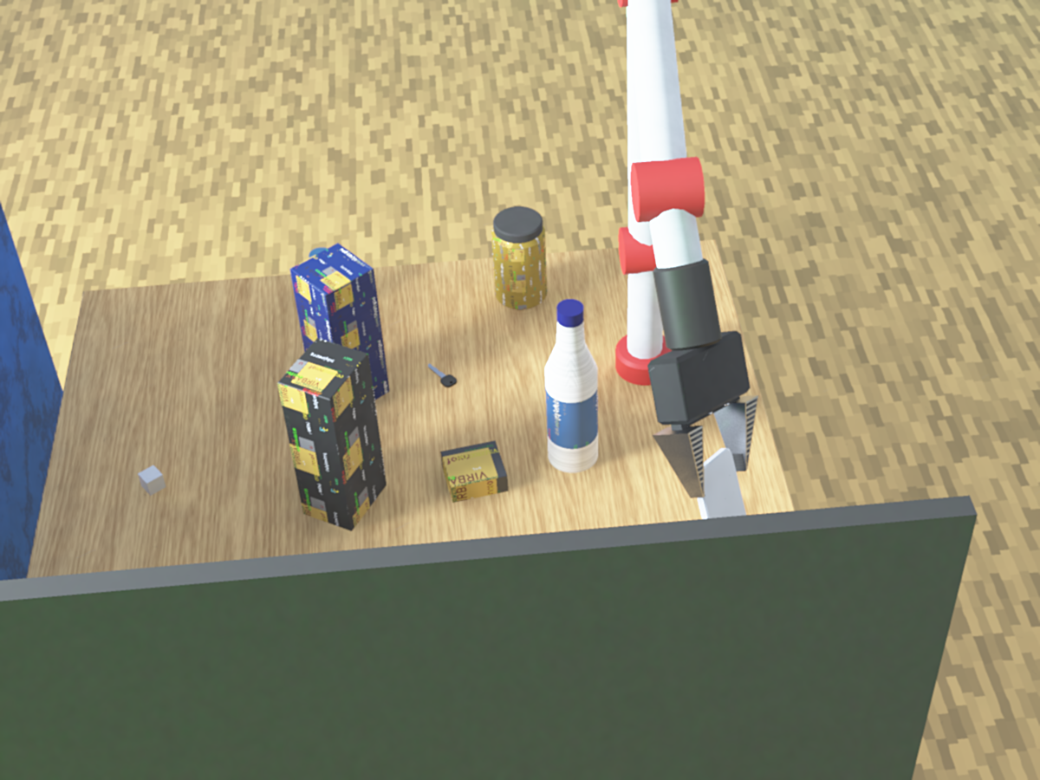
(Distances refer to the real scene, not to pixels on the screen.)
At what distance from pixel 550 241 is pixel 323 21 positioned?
1.199 m

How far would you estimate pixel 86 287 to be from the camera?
3407mm

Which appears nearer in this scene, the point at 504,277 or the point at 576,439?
the point at 576,439

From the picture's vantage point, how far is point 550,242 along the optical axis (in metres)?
3.464

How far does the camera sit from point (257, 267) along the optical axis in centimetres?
343.6

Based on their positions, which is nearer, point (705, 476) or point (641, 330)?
point (705, 476)

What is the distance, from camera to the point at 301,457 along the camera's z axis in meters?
1.710

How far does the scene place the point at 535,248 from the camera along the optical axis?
1.972 meters

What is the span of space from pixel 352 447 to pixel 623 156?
7.036ft

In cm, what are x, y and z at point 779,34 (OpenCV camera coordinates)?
(69.6, -95.4, 409.4)

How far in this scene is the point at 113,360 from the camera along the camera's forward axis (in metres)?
1.996

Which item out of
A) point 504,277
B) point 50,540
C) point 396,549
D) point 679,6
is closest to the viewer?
point 396,549

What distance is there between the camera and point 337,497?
172.8 centimetres

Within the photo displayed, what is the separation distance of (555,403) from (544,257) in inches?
12.48

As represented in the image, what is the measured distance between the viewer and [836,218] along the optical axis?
11.446 feet

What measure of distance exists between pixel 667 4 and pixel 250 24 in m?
2.877

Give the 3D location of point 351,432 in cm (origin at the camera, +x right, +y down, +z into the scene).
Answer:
(-18.6, 4.7, 168.7)
